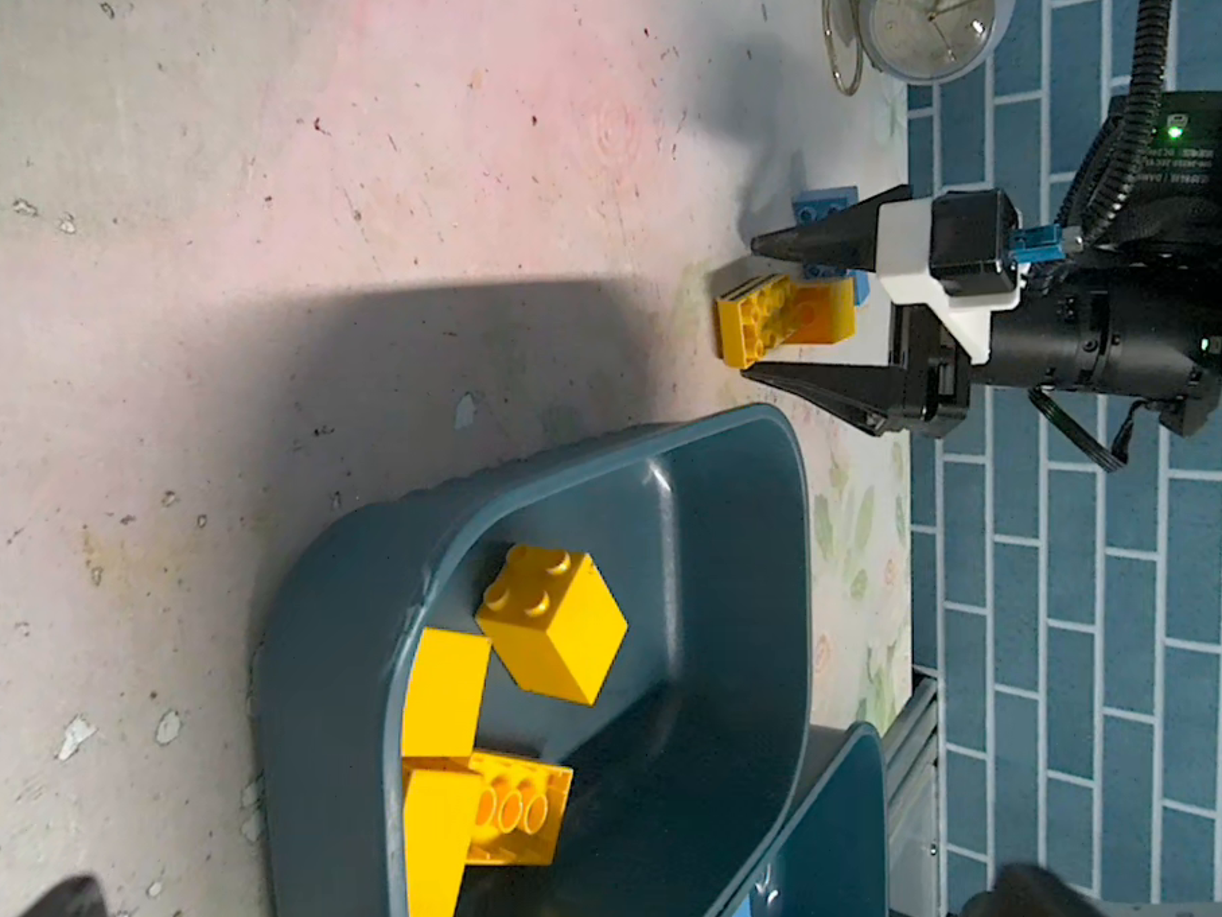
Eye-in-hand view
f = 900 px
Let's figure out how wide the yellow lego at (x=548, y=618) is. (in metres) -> 0.051
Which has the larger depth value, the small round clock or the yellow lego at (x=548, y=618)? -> small round clock
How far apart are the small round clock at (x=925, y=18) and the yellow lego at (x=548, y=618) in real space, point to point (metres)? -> 0.453
